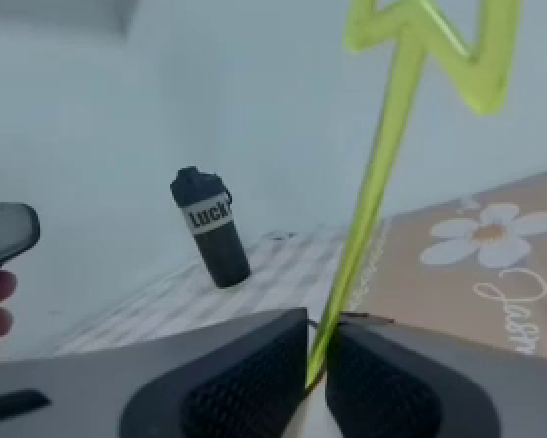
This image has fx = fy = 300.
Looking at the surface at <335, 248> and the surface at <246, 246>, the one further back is the surface at <246, 246>.
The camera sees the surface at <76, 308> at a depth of 60.0 cm.
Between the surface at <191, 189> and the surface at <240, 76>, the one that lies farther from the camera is the surface at <240, 76>.
